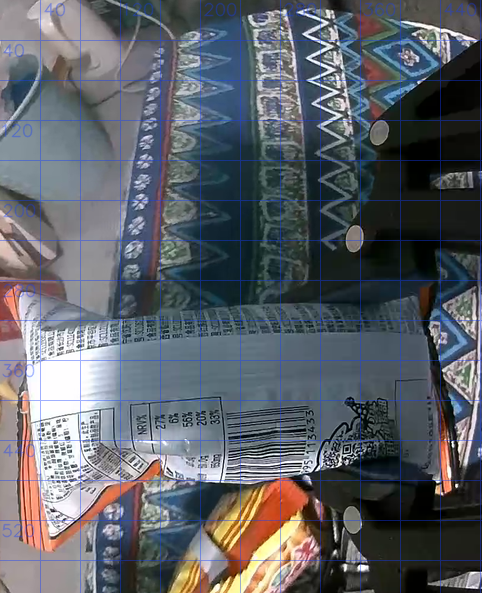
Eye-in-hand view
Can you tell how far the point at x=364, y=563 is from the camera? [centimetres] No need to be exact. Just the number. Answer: 13
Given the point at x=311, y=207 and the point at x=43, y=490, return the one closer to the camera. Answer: point at x=43, y=490
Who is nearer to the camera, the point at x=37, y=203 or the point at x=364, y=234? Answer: point at x=364, y=234
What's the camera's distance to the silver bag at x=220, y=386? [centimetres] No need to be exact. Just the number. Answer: 8
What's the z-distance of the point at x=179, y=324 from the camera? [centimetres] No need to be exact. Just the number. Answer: 9
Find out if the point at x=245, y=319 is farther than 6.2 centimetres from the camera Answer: Yes
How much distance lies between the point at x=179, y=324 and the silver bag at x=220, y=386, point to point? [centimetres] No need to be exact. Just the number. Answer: 2
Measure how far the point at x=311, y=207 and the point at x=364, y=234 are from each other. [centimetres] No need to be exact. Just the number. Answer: 12
